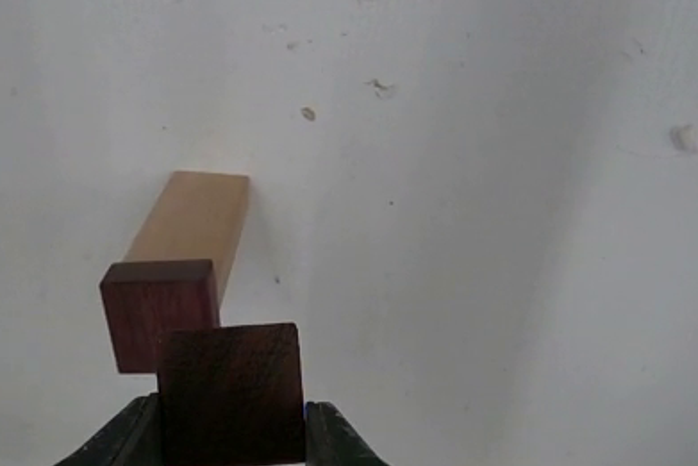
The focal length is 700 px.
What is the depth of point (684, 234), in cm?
27.2
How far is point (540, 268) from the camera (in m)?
0.28
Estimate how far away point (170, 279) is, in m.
0.18
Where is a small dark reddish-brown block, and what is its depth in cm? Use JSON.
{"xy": [229, 381], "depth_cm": 14.4}
